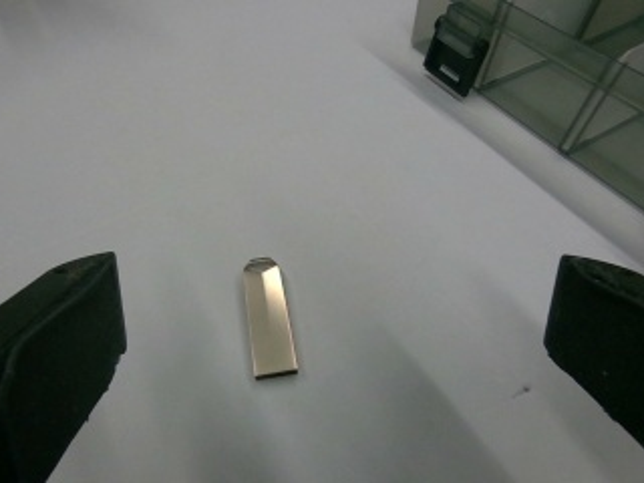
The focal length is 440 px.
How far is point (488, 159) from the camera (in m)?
0.17
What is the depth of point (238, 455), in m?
0.11
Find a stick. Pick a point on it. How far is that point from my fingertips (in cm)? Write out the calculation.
Where the fingertips would meet: at (331, 266), depth ≈ 11.2 cm
Stick: at (270, 318), depth ≈ 13.2 cm
Ahead = object depth - fingertip depth = 13.2 - 11.2 = 2.0 cm
Right of the fingertips ≈ -1.7 cm
Down from the fingertips ≈ 1.7 cm
Straight-line distance = sqrt(ahead^2 + right^2 + down^2) = sqrt(2.0^2 + (-1.7)^2 + 1.7^2) = 3.1 cm
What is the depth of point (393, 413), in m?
0.12
